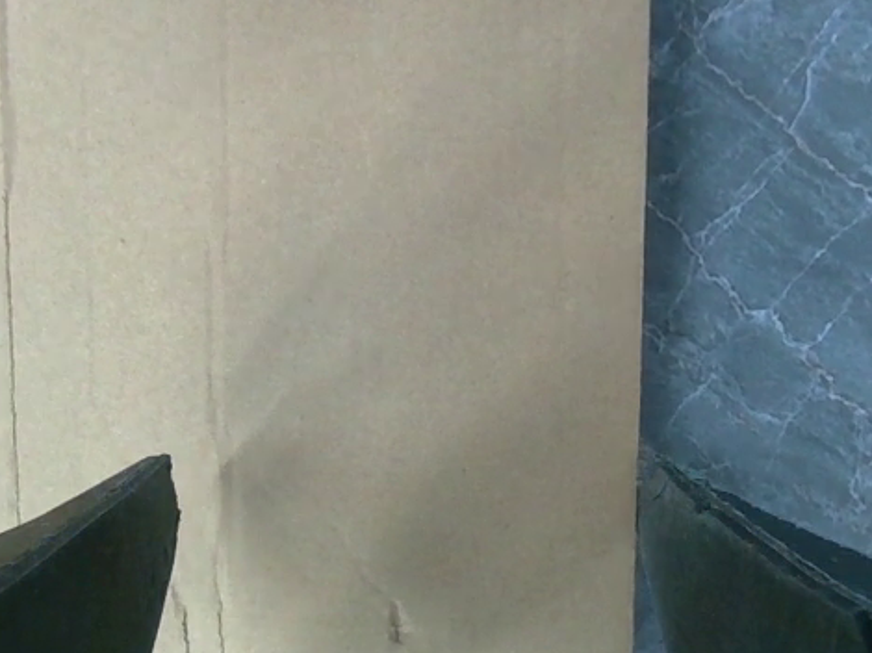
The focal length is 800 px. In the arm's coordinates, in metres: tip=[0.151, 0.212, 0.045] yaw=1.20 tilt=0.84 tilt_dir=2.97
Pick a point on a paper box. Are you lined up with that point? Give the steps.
Paper box: at (264, 288)
Spot straight below the gripper: (412, 465)
Error right in the image ~ -0.030 m
Error up in the image ~ 0.035 m
Image right, in the arm's axes = (cos(yaw), sin(yaw)) = (cos(1.20), sin(1.20)) = (0.362, 0.932)
Image up, in the arm's axes = (-sin(yaw), cos(yaw)) = (-0.932, 0.362)
Move = error right * image right + error up * image up = -0.030 * (0.362, 0.932) + 0.035 * (-0.932, 0.362) = (-0.043, -0.015) m
Target = tip + move = (0.151, 0.212) + (-0.043, -0.015) = (0.108, 0.197) m
Distance to move = sqrt((-0.043)**2 + (-0.015)**2) = 0.046 m
Lined up (within 0.02 m)? 0.046 >= 0.02, so no
